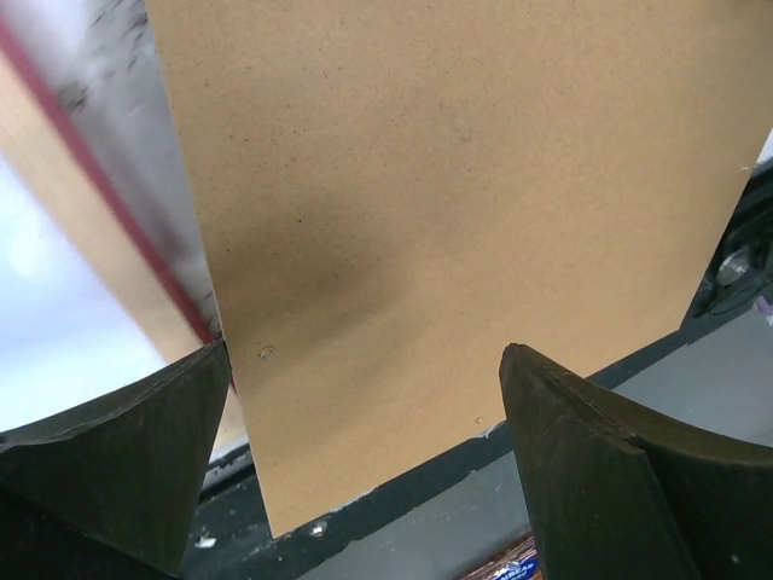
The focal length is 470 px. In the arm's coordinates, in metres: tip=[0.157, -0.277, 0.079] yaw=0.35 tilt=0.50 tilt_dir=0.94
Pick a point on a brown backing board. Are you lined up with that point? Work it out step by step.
Brown backing board: at (439, 184)
Where the gripper would land: (337, 304)
Offset right in the image ≈ 0.040 m
Offset up in the image ≈ 0.039 m
Image right, in the arm's axes = (cos(yaw), sin(yaw)) = (cos(0.35), sin(0.35)) = (0.939, 0.343)
Image up, in the arm's axes = (-sin(yaw), cos(yaw)) = (-0.343, 0.939)
Move = offset right × image right + offset up × image up = 0.040 × (0.939, 0.343) + 0.039 × (-0.343, 0.939) = (0.024, 0.050) m
Goal = tip + move = (0.157, -0.277) + (0.024, 0.050) = (0.181, -0.227) m
Length of the move = √(0.024² + 0.050²) = 0.055 m
Lined up (within 0.02 m)? 0.055 ≥ 0.02, so no
